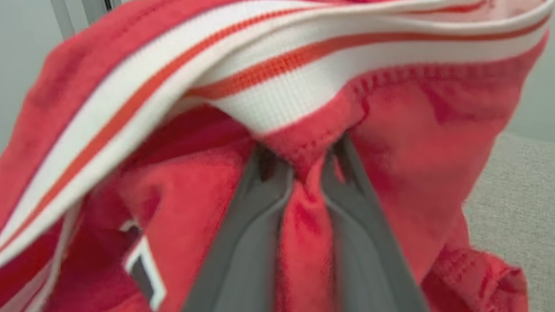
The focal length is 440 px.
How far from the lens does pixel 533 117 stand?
2.138 feet

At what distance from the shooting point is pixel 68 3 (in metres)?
0.77

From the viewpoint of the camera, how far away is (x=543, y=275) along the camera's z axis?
9.97 inches

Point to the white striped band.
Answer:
(290, 58)

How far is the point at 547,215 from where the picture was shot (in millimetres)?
292
